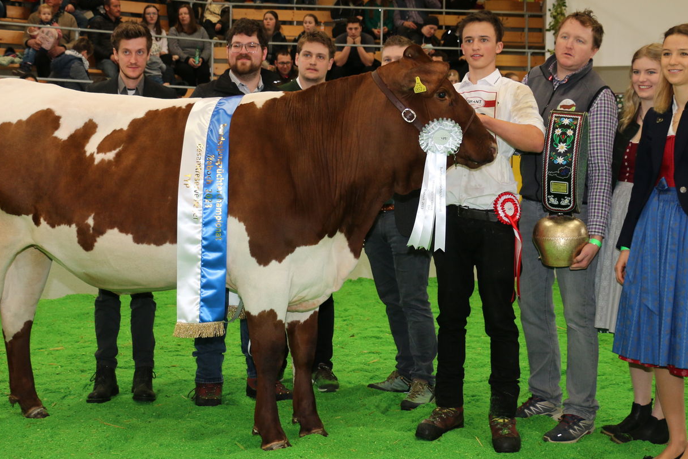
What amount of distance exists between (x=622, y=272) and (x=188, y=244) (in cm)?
199

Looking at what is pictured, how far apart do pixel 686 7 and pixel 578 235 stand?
29.7ft

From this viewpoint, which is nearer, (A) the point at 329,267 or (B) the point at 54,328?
(A) the point at 329,267

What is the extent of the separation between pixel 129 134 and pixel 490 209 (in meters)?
1.76

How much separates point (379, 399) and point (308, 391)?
0.79 m

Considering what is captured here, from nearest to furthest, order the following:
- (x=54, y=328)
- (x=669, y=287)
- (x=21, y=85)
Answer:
(x=669, y=287) → (x=21, y=85) → (x=54, y=328)

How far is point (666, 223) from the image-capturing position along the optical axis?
3.45 metres

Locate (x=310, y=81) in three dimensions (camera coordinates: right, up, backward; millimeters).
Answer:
(-200, 888, -4741)

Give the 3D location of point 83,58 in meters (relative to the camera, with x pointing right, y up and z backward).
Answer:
(-3.06, 2.01, -9.25)

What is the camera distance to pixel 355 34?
36.6 feet

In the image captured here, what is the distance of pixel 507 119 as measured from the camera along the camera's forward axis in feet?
12.3

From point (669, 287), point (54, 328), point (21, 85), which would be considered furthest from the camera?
point (54, 328)

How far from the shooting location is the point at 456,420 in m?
4.00

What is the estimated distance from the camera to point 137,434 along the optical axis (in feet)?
13.1

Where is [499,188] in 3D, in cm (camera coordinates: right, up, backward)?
(72, 19, -371)

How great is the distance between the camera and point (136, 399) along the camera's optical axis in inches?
180

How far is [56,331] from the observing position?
247 inches

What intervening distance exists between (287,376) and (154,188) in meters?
1.86

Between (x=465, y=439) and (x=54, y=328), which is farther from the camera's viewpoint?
(x=54, y=328)

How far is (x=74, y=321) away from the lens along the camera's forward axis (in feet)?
21.8

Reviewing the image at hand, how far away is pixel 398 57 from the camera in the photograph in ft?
15.2

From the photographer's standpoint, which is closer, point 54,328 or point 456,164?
point 456,164

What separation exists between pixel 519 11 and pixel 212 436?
12358mm
